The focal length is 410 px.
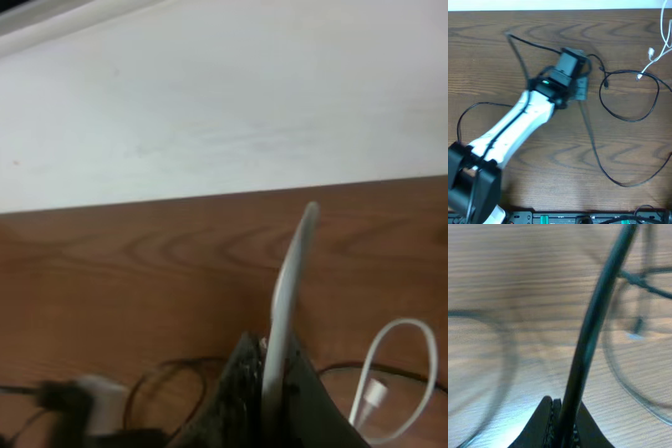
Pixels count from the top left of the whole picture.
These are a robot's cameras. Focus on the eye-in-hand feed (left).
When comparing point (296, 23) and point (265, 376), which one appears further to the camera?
point (296, 23)

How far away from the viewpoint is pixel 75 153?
0.693m

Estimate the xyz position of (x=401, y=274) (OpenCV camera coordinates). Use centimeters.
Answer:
(23.2, 6.6, 51.0)

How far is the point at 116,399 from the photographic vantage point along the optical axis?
354mm

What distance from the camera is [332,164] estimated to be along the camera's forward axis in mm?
572

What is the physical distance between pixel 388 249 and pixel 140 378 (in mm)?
421

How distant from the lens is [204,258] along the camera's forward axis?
2.226ft

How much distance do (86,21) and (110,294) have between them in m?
0.466

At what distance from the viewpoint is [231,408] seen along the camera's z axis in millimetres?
61

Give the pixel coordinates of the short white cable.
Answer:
(287, 287)

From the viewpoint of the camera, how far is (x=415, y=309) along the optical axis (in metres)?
0.483

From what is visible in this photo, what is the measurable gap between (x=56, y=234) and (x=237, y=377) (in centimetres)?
90.8

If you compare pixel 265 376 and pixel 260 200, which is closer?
pixel 265 376

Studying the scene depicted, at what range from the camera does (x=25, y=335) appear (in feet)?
2.652

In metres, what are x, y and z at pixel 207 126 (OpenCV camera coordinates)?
(-0.021, -0.132, 0.548)

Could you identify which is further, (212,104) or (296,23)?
(212,104)

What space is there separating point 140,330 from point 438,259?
0.469 meters

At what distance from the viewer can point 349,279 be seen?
1.776 feet
